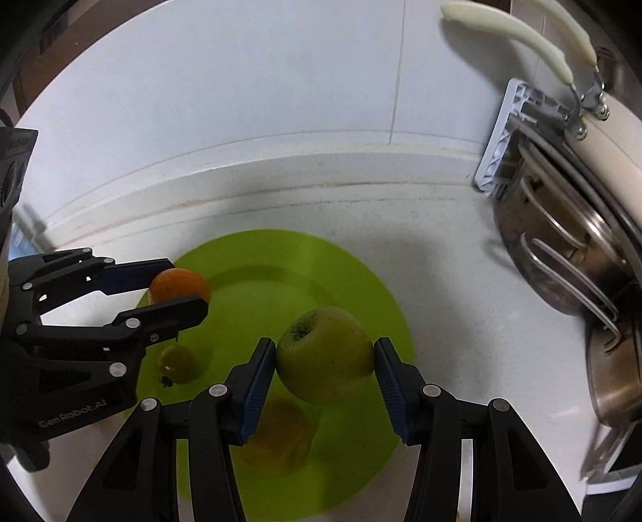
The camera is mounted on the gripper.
[request] How far off is the point at [489, 112] from whoever took this picture in centimeters? Round it. Just the number.
[reply] 20
[request] Can you tell me whether the point at [307, 165] or the point at [464, 347] is closer to the camera?
[reply] point at [464, 347]
[request] Depth order question: does the point at [334, 299] come after the point at [301, 187] going away from the camera? Yes or no?
[reply] No.
[request] What is the depth value of the point at [319, 166] in centimeters? Round it. Just the number.
[reply] 25
